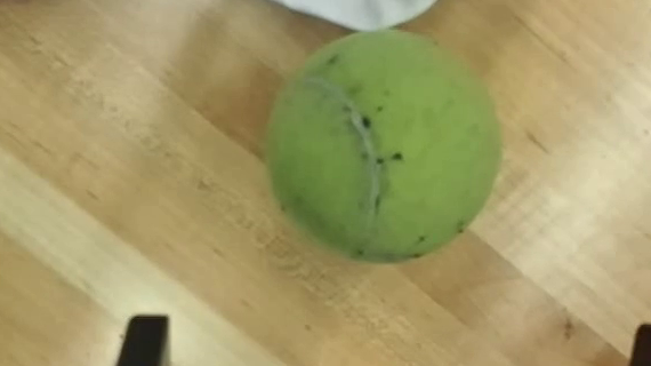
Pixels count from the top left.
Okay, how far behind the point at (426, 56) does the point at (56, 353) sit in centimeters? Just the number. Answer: 8.2
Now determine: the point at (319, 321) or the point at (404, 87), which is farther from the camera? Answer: point at (319, 321)
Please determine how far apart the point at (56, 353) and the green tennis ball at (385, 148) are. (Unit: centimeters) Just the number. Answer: 16.5
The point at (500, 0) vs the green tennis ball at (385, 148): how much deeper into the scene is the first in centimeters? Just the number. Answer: 5.7
